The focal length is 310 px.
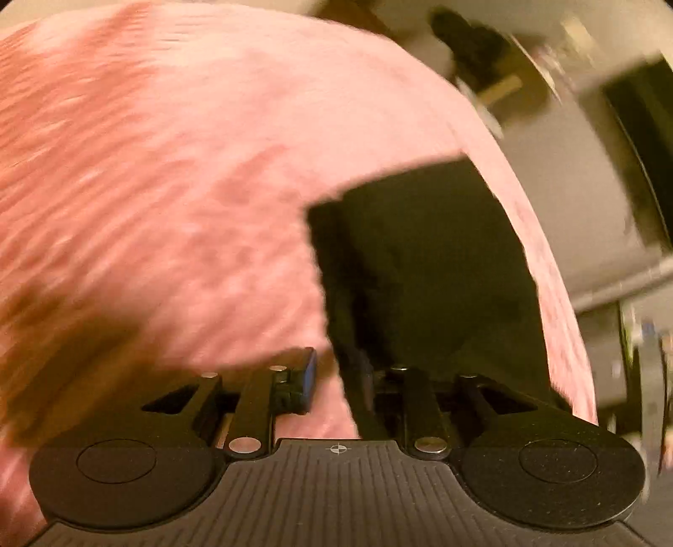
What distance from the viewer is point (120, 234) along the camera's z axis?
0.121 metres

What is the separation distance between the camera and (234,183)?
16.8 cm

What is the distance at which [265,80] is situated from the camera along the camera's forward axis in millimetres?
210

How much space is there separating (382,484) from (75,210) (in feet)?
0.527

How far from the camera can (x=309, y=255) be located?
0.183 m

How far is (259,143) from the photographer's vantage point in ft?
0.614

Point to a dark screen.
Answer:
(639,126)

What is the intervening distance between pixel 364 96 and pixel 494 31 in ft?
5.909

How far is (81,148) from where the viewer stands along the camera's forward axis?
0.374 feet

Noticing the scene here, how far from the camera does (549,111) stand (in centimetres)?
135.3

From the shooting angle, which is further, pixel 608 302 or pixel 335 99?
pixel 608 302

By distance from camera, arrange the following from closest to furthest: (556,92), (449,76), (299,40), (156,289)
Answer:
1. (156,289)
2. (299,40)
3. (556,92)
4. (449,76)

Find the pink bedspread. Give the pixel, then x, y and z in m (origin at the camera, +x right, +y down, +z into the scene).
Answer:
(168, 168), at (-0.092, -0.059, 0.145)

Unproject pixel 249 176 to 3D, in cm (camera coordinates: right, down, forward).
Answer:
(-5.3, -5.9, 17.5)

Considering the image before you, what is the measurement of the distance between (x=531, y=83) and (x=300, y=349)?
195.7 cm

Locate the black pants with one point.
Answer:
[428,274]

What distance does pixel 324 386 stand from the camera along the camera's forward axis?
0.518 ft

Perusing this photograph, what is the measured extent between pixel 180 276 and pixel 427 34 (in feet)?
6.279

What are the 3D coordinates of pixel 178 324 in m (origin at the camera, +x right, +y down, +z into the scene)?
(-0.072, 0.021, 0.127)

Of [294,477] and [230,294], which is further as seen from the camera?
[230,294]
